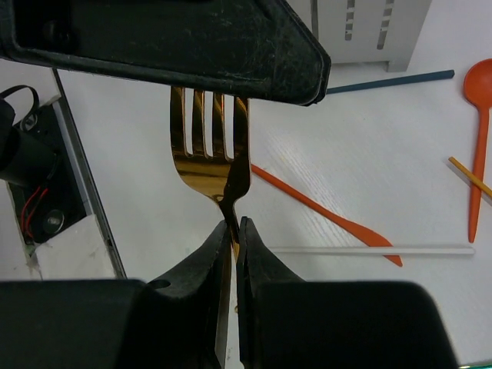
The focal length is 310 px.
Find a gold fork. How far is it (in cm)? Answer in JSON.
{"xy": [221, 177], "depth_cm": 11.3}
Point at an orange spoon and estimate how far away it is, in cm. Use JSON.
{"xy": [477, 88], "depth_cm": 29.0}
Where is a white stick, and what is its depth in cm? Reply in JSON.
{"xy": [462, 250], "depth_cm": 25.4}
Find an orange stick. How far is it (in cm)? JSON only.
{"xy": [367, 236], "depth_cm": 28.0}
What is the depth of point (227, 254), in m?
0.098
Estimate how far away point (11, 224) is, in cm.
39.5
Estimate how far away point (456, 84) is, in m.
0.303
